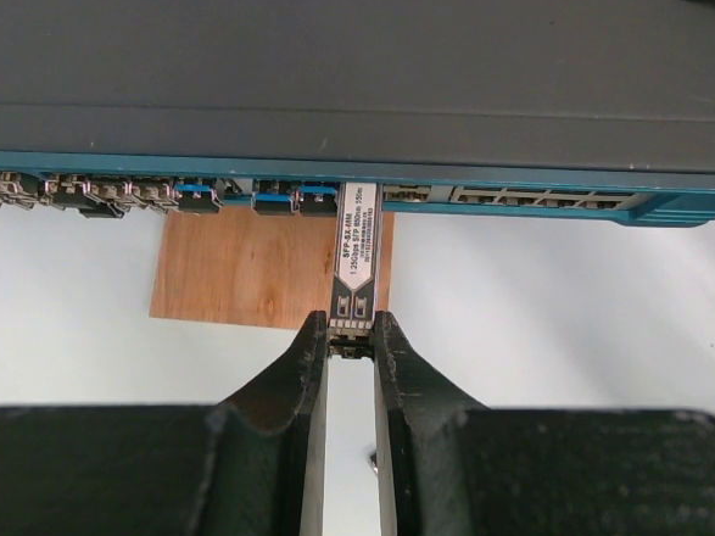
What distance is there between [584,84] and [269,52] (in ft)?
0.316

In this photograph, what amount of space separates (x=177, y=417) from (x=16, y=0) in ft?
0.618

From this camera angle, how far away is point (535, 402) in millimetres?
424

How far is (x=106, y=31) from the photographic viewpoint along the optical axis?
15.3 cm

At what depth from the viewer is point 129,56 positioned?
15.1 cm

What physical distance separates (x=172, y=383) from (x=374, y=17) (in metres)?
0.387

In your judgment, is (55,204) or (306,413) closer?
(306,413)

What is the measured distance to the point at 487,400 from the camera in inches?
16.76

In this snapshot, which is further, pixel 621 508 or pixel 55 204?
pixel 55 204

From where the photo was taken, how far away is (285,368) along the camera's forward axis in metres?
0.096

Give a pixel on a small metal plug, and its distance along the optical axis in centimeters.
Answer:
(356, 253), 13.8 centimeters

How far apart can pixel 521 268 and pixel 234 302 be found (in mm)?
269

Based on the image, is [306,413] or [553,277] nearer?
[306,413]

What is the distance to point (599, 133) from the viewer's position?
137 mm

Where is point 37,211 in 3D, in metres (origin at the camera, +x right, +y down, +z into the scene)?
(-0.322, -0.057, 0.473)

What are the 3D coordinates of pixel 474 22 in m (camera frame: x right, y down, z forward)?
(0.036, -0.076, 0.145)

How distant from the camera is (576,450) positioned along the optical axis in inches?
1.26

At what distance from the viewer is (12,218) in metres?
0.472
